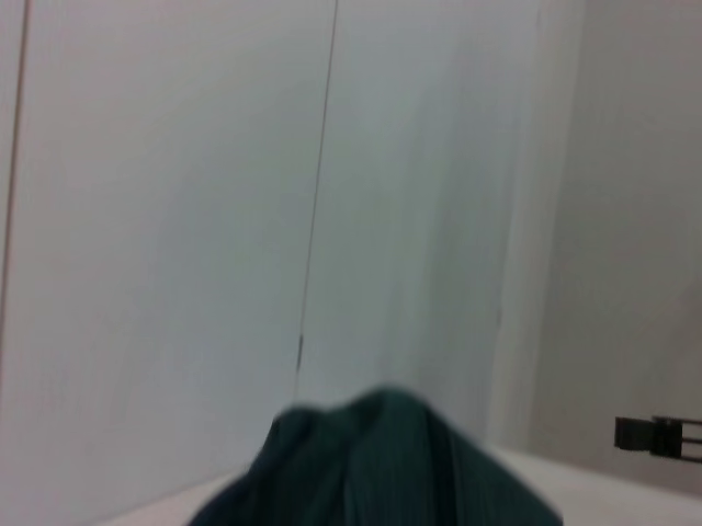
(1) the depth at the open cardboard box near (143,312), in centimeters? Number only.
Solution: Can't see any open cardboard box.
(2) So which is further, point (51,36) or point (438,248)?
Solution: point (438,248)
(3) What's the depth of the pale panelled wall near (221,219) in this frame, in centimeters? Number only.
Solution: 63.6
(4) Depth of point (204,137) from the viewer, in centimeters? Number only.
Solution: 60.3
